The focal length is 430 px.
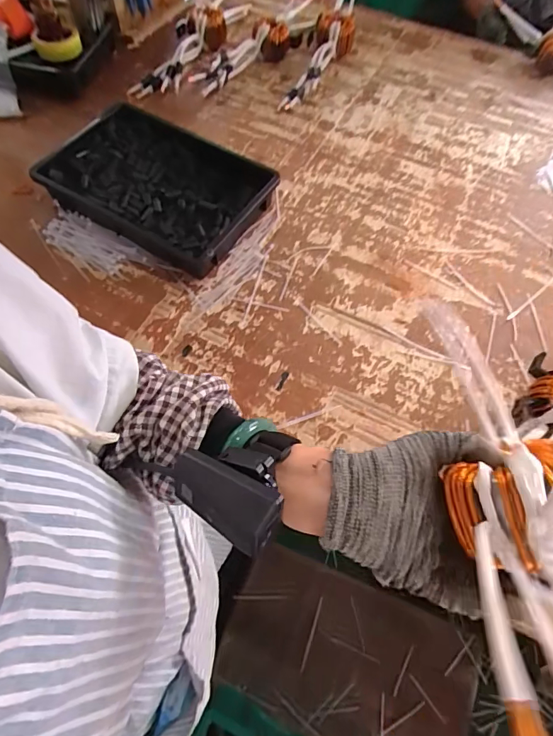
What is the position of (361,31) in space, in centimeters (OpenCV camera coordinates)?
(22.3, -88.1, 111.9)

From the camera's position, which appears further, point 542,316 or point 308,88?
point 308,88

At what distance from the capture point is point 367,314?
2.314 feet

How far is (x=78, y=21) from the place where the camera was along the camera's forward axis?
3.309ft

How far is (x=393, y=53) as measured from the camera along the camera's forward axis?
1069 mm

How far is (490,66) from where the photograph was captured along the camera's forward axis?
101.4 cm

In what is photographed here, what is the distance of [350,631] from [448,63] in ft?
4.58

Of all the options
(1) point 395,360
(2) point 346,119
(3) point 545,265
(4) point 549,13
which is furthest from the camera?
(4) point 549,13

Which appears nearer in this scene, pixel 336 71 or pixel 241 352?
pixel 241 352

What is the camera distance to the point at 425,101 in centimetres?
97.2

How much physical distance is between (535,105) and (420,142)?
30.4 cm

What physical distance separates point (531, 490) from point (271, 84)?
1.08 metres

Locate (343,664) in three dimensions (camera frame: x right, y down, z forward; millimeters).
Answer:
(152, 674, 970)

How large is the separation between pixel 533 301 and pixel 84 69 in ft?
3.57

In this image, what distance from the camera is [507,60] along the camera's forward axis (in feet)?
3.39

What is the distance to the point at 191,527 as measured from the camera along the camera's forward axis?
450 millimetres

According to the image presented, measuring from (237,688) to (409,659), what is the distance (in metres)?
0.39

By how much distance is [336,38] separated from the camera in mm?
1001

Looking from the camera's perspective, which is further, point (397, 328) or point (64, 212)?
point (64, 212)

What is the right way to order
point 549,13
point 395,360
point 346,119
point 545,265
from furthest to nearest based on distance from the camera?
point 549,13 > point 346,119 > point 545,265 > point 395,360

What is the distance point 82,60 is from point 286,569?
51.21 inches

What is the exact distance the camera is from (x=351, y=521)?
0.26 metres

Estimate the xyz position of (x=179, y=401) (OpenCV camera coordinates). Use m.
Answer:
(-0.068, 0.023, 0.302)
